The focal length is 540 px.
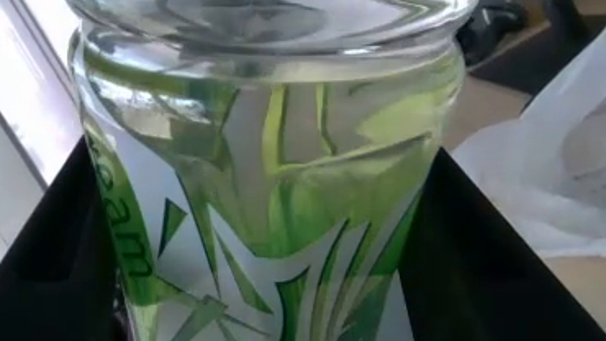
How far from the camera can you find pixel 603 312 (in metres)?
0.37

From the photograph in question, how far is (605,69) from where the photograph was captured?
520mm

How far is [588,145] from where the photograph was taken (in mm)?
527

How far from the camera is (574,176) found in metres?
0.51

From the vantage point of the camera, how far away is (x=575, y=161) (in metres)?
0.52

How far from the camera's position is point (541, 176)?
522 mm

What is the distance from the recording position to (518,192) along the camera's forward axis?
51.0 cm

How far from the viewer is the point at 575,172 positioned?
0.51 meters
